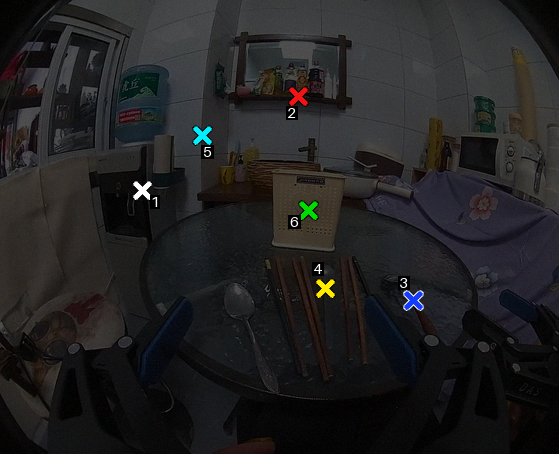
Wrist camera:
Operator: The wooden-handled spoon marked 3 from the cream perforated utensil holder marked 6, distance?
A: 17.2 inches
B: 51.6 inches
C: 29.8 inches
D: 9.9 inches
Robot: D
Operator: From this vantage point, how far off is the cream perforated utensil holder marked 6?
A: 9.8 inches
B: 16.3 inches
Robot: B
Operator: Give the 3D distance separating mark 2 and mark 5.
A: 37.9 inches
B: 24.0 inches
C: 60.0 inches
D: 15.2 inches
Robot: B
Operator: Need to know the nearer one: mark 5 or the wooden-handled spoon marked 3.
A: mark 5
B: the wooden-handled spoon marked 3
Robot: B
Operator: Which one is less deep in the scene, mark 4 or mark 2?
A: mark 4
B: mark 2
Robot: A
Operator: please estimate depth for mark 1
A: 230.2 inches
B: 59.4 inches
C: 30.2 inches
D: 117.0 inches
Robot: C
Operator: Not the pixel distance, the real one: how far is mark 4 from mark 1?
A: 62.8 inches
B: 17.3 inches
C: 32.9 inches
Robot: C
